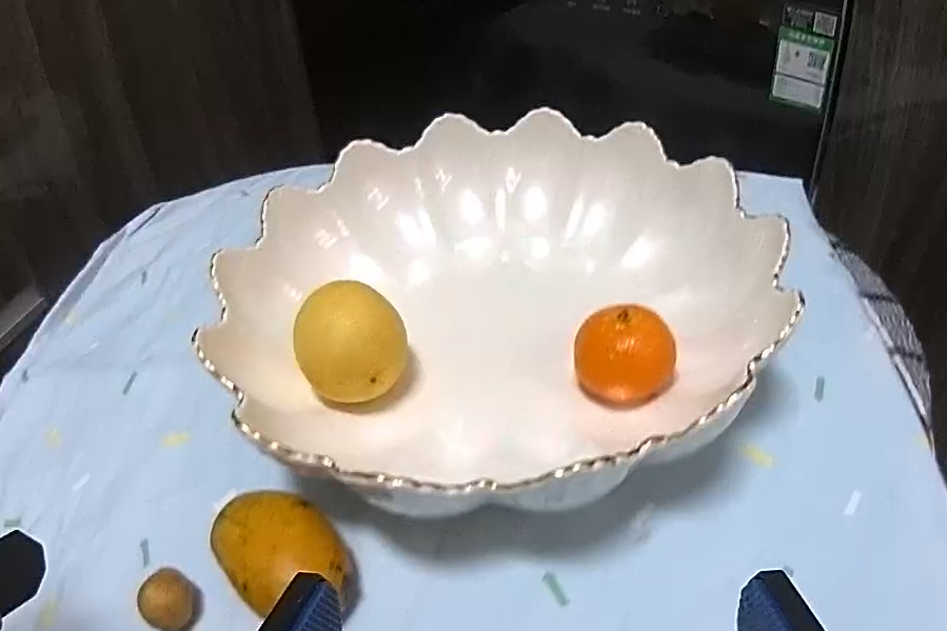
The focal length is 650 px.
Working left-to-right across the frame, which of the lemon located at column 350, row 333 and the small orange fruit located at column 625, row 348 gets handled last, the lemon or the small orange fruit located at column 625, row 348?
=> the small orange fruit
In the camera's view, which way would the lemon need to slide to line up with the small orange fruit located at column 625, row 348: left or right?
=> right
